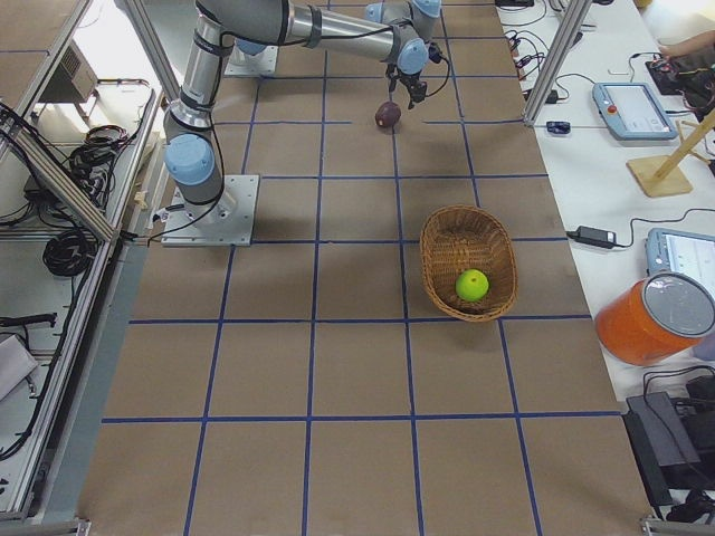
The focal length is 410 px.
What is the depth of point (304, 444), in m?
0.916
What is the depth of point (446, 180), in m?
1.294
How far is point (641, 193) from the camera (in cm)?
135.1
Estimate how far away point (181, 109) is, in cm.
105.7
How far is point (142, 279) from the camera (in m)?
1.130
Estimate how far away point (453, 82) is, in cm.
151.7
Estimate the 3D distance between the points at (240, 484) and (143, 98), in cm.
235.2
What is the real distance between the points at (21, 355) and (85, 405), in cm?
31.6
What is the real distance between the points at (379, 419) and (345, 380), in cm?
11.8
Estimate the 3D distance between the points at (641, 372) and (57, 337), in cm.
209.4
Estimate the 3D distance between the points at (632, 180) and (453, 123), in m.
0.630
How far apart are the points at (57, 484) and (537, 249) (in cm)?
194.3
